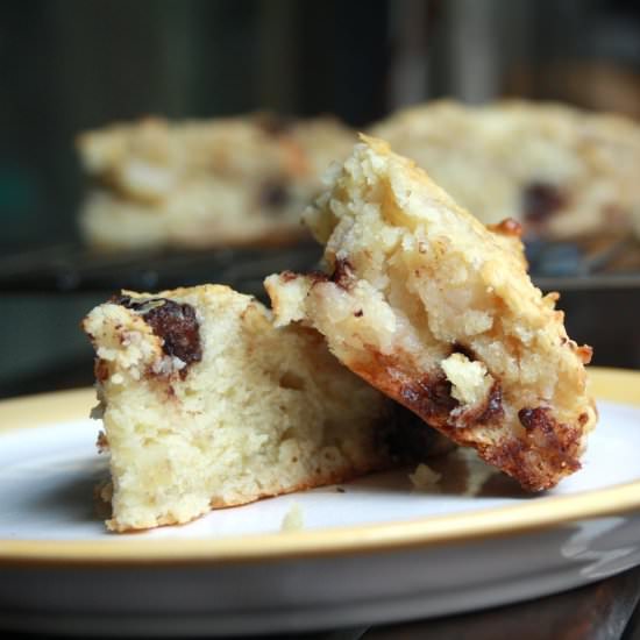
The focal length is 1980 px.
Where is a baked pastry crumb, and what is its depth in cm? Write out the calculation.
Pixel: (443, 318)
Opposite edges: (325, 192), (576, 468)
Size in the image = sqrt((576 - 325)^2 + (468 - 192)^2) = 373 px
True size ≈ 7.5 cm
Depth = focal length * true size / size in the image = 1980 * 7.5 / 373 = 39.8 cm
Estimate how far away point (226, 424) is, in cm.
41.1
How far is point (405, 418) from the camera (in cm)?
43.4
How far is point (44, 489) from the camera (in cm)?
41.6
